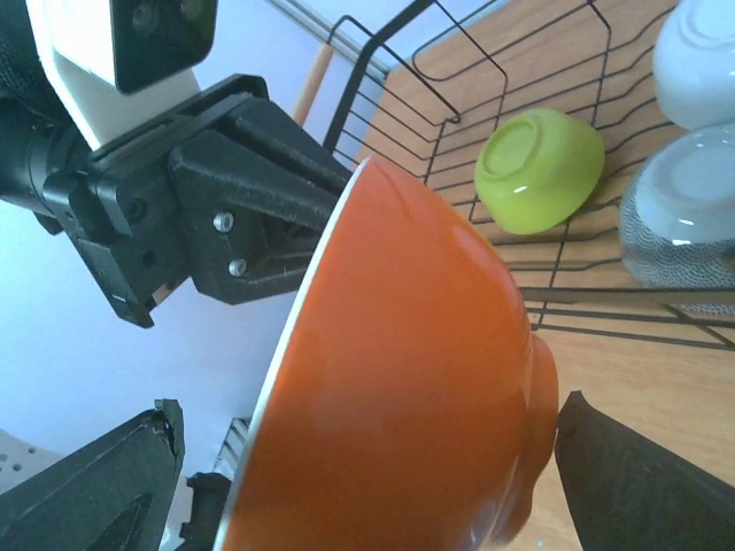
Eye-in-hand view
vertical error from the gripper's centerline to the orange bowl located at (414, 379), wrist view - up: 2.5 cm
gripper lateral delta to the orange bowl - right: 0.7 cm
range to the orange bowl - 7.2 cm
